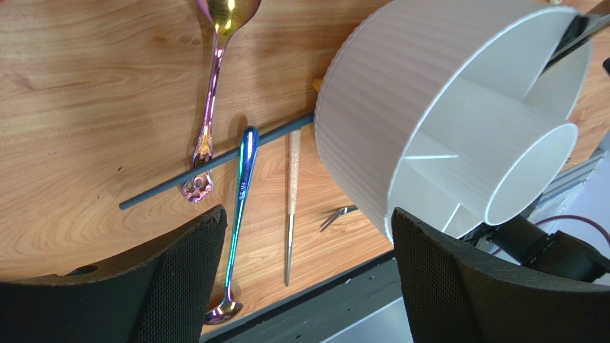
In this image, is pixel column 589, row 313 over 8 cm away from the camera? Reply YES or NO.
NO.
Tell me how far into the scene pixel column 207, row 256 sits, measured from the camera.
Around 11.9 cm.
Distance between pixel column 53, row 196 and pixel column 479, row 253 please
Around 20.4 cm.
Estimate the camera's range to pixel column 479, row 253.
Around 9.2 cm.
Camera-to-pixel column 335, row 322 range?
Around 42.6 cm.
